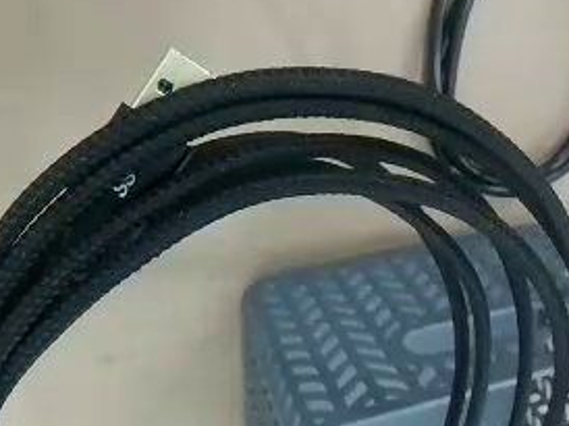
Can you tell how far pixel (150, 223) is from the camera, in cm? Around 12.5 centimetres
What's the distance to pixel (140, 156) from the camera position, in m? Around 0.122 metres
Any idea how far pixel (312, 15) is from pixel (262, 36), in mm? Around 25 millimetres
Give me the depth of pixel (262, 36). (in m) Around 0.334 metres
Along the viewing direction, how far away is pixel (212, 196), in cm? Around 12.8 centimetres
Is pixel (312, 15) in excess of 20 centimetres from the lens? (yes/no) Yes
